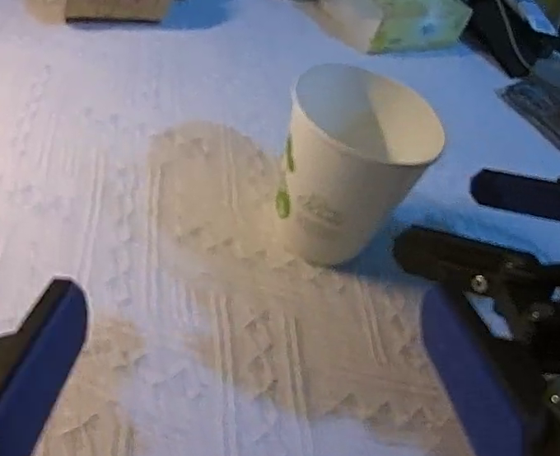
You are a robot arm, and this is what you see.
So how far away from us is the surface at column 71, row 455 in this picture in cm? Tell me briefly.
The depth is 16.2 cm.

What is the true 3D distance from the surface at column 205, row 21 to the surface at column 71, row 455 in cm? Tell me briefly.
roughly 34.4 cm

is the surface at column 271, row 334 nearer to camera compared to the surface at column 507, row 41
yes

